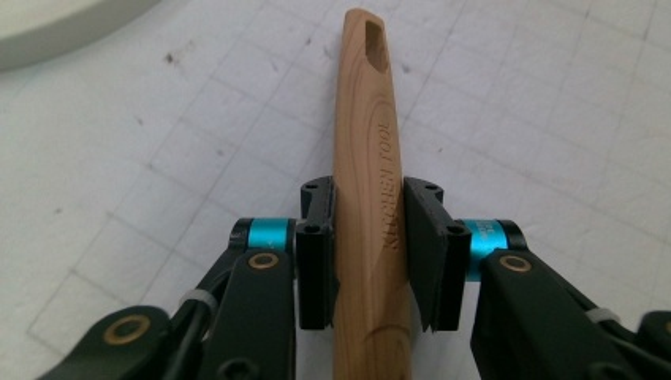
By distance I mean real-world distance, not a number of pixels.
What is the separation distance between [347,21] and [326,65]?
0.02 metres

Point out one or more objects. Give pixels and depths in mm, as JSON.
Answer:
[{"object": "light brown wooden handle", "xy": [367, 197], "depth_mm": 85}]

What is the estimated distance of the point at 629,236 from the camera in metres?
0.12

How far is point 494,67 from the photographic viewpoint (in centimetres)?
13.2

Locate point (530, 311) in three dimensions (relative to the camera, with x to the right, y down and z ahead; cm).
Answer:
(3.1, 2.0, 5.5)

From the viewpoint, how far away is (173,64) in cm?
12.8

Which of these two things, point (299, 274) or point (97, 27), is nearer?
point (299, 274)

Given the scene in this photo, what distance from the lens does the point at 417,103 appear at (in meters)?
0.13

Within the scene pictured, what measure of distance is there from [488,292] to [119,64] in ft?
0.47

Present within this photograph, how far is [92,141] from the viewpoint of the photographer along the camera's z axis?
0.12 metres

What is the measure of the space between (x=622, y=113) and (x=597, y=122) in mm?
11

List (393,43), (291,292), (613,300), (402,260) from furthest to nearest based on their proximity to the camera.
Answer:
(393,43) > (613,300) > (402,260) > (291,292)

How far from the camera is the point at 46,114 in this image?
0.398 ft

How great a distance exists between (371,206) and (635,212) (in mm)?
101

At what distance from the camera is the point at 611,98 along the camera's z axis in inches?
5.13

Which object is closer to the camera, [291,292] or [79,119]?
[291,292]

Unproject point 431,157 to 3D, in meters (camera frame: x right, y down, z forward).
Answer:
(0.034, -0.011, 0.121)

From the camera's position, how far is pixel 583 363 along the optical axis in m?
0.05
